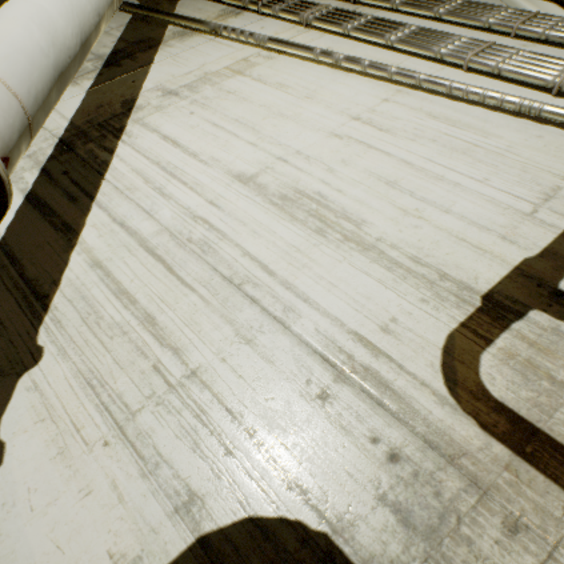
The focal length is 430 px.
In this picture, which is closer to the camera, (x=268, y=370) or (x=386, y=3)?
(x=268, y=370)

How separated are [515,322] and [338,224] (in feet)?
4.08

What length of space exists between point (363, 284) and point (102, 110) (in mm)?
3519

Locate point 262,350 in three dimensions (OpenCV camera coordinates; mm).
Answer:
(-116, 383, 2327)

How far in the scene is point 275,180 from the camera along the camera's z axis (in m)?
3.47

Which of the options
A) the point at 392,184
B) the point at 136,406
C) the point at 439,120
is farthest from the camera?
the point at 439,120

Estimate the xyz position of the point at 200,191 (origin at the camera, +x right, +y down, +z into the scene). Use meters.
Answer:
(-0.65, -0.70, 3.42)

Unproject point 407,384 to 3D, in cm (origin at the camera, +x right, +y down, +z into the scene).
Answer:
(62, 52, 215)

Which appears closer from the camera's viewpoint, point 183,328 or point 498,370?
point 498,370

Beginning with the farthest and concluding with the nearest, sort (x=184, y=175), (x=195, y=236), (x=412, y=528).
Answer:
1. (x=184, y=175)
2. (x=195, y=236)
3. (x=412, y=528)

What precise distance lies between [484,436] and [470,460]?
0.15m

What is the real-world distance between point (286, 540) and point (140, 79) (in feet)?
16.4

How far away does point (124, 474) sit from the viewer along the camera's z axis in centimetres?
185

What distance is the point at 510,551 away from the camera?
1.62 metres

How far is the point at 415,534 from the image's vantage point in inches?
65.6

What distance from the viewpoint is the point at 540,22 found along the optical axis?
495cm

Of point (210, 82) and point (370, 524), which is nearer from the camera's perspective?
point (370, 524)

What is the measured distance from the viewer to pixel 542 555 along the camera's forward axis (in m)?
1.61

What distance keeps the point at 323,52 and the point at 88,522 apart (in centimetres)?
476

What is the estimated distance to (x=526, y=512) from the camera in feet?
5.66

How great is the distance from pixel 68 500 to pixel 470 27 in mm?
6021

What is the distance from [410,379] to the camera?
2175mm

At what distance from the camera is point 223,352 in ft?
7.62
